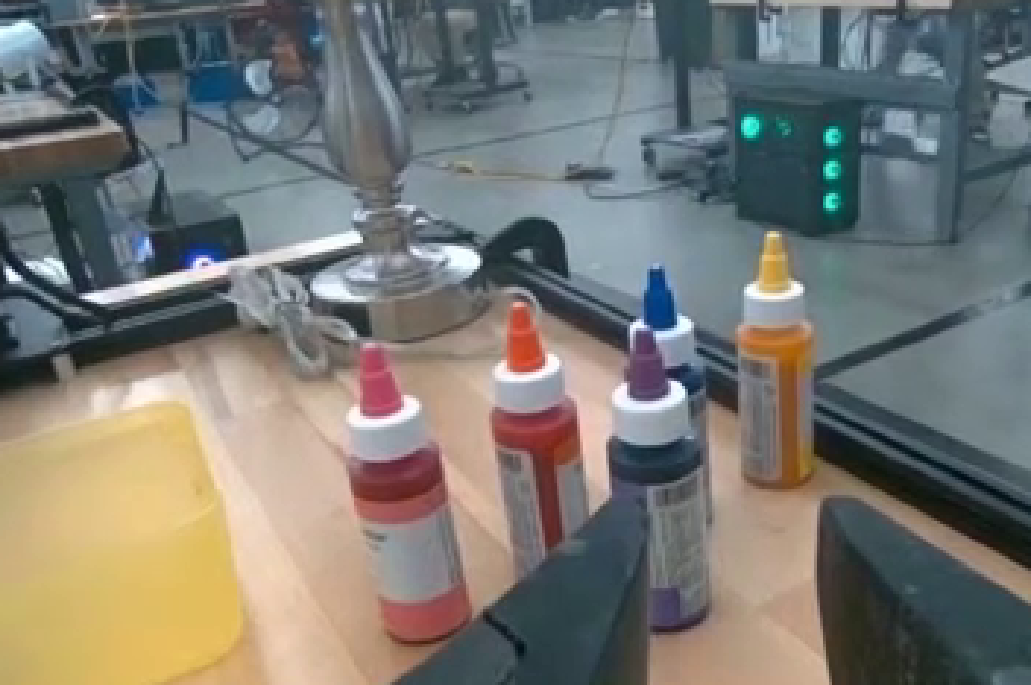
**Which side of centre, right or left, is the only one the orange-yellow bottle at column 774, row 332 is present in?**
right

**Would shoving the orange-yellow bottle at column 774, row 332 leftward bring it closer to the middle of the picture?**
yes

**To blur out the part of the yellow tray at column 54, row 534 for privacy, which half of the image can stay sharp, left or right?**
right

